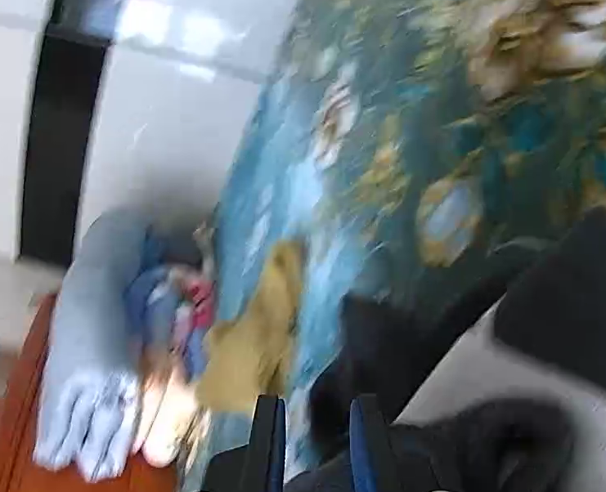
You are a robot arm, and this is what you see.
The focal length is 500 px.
the spot at (106, 124) depth value:
5.7 ft
the spot at (199, 449) vs the spot at (87, 109) farther:
the spot at (87, 109)
Euclidean the spot at (199, 449)–the spot at (87, 109):
4.2 ft
the spot at (150, 291) z-depth:
4.4 ft
